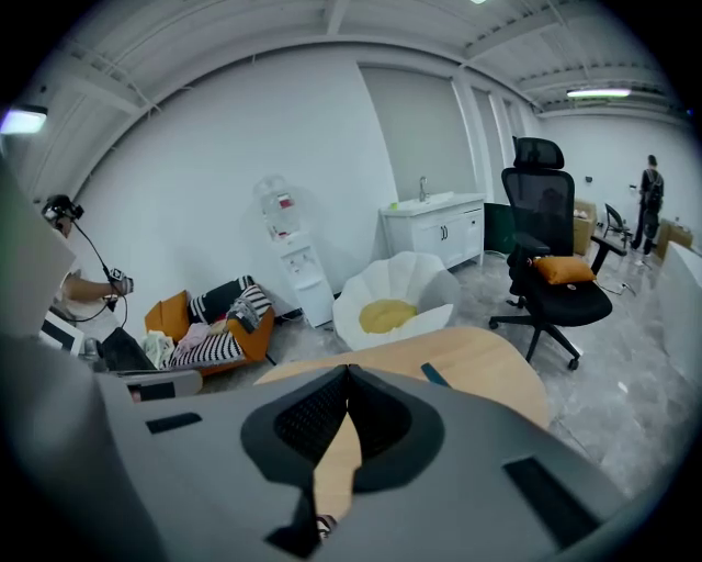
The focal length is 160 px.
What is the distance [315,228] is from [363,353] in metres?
1.236

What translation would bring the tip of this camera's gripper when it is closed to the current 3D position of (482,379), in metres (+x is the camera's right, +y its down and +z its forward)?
(0.385, 0.214, 0.255)

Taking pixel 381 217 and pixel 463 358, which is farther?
pixel 381 217

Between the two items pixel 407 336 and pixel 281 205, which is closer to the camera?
pixel 407 336

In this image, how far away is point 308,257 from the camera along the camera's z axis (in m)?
1.261

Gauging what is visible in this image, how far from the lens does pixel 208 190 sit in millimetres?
1076

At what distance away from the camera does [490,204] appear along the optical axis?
1.392 metres

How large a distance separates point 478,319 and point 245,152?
2.318 metres

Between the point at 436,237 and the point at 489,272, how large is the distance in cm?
83.5

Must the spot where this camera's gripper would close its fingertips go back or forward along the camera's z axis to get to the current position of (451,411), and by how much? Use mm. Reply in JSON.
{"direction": "back", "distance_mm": 55}

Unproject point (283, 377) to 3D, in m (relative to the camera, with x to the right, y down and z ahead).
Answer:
(-0.252, 0.351, 0.567)

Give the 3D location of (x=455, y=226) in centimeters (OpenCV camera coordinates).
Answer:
(97.1, -53.9, 131.9)

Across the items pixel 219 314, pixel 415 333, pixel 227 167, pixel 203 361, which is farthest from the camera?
pixel 219 314

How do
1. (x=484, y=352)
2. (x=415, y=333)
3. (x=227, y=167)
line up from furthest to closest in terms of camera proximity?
(x=227, y=167)
(x=415, y=333)
(x=484, y=352)

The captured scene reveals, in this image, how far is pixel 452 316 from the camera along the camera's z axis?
0.765 meters

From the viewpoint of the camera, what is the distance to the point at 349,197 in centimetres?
143.3

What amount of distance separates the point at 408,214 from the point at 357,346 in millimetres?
1023

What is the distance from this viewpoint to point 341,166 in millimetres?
1303

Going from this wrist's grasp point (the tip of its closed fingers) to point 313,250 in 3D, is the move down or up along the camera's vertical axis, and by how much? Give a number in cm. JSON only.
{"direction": "up", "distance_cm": 32.2}

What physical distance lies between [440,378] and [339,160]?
1.672m

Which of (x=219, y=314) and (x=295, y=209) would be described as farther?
(x=219, y=314)

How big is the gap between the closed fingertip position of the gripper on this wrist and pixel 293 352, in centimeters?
140.5

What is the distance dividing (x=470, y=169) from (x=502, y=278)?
1.619 m

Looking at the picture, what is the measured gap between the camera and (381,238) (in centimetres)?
167.6

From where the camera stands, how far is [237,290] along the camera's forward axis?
1.416m

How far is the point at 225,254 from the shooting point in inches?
52.44

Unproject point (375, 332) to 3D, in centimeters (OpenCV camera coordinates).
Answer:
(16.5, 29.2, 101.7)
